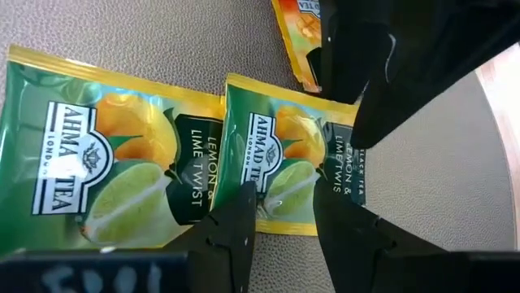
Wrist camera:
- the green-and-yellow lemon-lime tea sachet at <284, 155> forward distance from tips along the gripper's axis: 0.006m
